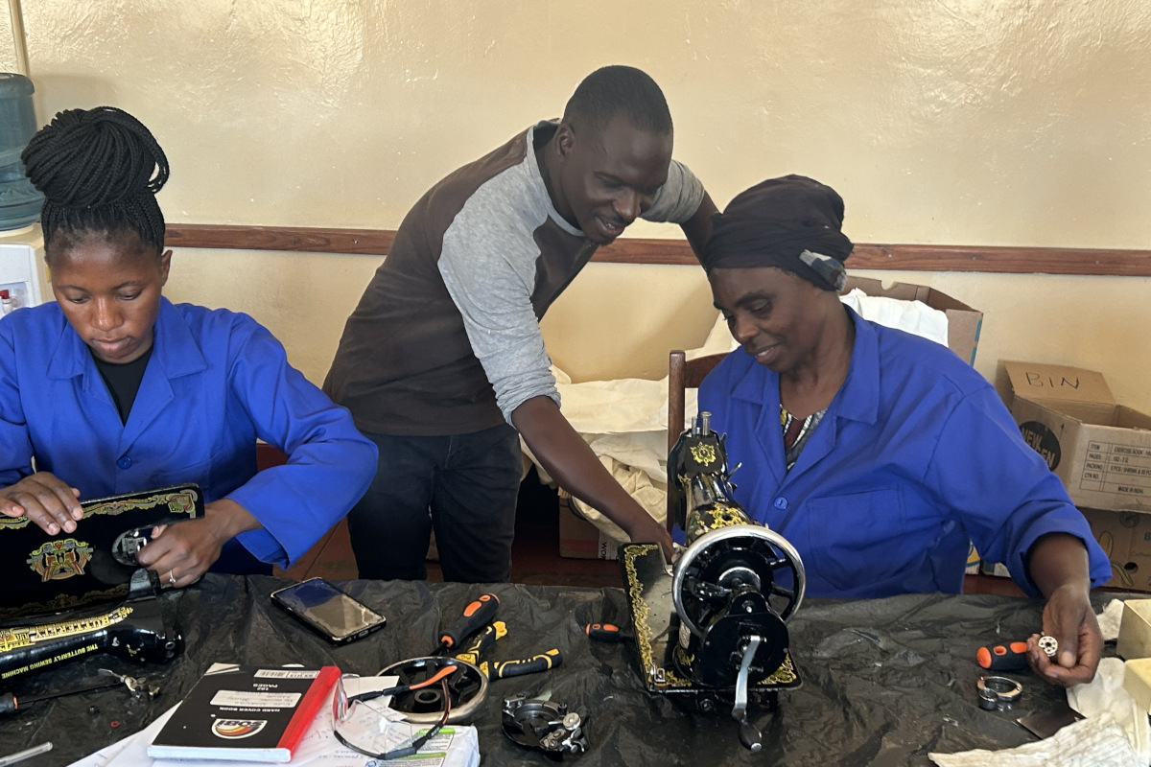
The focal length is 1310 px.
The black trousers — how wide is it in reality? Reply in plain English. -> The width across the black trousers works out to 0.33 meters.
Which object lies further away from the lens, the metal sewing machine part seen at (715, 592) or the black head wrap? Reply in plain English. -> Of the metal sewing machine part seen at (715, 592) and the black head wrap, the more distant from the viewpoint is the black head wrap.
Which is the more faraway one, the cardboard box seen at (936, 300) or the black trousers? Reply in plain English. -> Between the cardboard box seen at (936, 300) and the black trousers, the greater distance from the camera belongs to the cardboard box.
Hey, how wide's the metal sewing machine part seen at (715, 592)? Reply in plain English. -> Edge to edge, the metal sewing machine part seen at (715, 592) spans 0.20 meters.
